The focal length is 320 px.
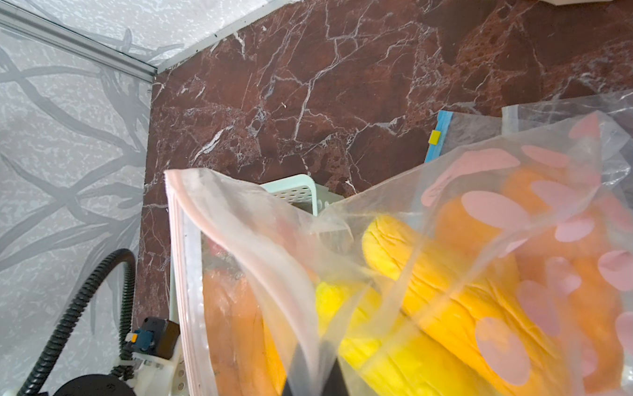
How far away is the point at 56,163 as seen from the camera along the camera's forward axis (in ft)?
1.979

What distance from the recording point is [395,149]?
0.359 metres

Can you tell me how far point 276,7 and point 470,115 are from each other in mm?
355

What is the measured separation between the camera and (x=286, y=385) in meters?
0.077

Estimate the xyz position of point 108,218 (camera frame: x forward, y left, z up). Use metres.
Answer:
(0.677, 0.448, -0.040)

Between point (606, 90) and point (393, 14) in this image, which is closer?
point (606, 90)

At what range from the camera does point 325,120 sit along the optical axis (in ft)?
1.368

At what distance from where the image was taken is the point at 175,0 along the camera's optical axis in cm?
52.5

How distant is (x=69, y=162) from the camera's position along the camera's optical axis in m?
0.621

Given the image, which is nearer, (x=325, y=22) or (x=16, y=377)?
(x=325, y=22)

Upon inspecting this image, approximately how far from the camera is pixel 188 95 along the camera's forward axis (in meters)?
0.611

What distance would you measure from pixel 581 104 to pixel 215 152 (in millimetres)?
490

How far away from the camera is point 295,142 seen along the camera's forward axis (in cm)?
44.5

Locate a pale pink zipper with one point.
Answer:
(183, 304)

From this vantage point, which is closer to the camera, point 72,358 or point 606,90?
point 606,90

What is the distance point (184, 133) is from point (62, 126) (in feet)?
0.814

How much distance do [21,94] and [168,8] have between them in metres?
0.309

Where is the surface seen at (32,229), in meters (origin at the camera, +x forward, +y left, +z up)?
(0.576, 0.523, -0.052)
